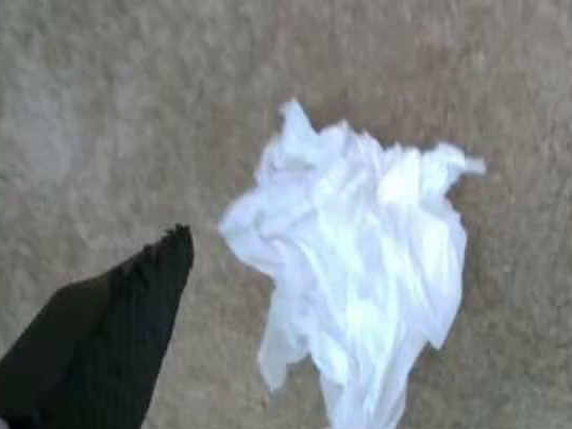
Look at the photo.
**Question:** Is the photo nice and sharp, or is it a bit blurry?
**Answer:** It is rather blurry, with little fine detail.

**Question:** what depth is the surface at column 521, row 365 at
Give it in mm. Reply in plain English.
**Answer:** Close to 136 millimeters.

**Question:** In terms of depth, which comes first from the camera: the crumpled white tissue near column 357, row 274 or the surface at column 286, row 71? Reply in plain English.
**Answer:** It's the crumpled white tissue near column 357, row 274.

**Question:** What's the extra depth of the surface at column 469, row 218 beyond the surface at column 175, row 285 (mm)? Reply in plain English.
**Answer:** The surface at column 469, row 218 is farther by 22 millimeters.

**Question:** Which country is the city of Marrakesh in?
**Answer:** Morocco

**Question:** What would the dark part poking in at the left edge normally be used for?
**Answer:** Gripping and picking things up

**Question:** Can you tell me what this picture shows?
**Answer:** A crumpled, thin white item that looks like tissue lies on a brownish, carpet-like surface, with a black gripper finger reaching in from the lower left.

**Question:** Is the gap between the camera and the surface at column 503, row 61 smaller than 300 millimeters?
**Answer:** Yes.

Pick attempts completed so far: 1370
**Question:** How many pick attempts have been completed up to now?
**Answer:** 1370 pick attempts

